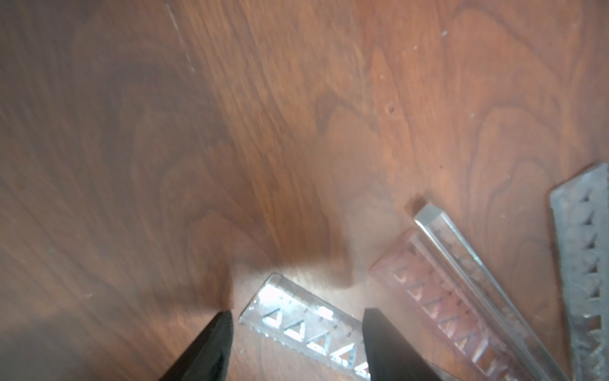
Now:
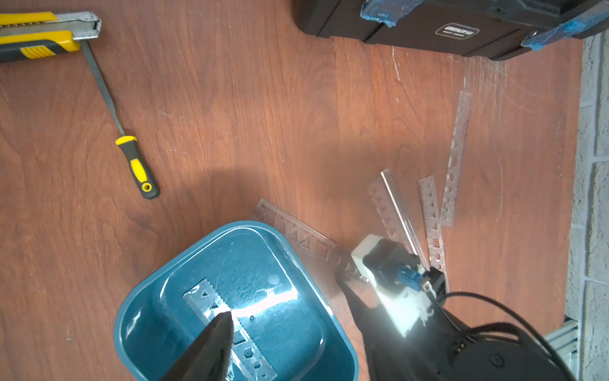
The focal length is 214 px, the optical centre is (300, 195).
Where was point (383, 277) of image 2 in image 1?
moved
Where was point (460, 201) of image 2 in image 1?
out of view
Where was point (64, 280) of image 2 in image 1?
out of view
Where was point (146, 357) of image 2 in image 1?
out of view
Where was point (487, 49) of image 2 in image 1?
out of view
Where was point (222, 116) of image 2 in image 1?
out of view
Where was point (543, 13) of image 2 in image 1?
out of view
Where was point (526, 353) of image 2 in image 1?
moved
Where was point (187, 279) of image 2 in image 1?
out of view
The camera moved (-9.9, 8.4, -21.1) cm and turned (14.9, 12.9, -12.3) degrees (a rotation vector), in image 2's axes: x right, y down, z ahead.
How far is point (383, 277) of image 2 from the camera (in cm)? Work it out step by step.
In image 1: it moved, so can't triangulate
Depth by eye ≈ 22.0 cm
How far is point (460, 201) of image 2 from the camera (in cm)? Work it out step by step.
In image 1: out of view, so can't triangulate
Depth by eye ≈ 37.1 cm
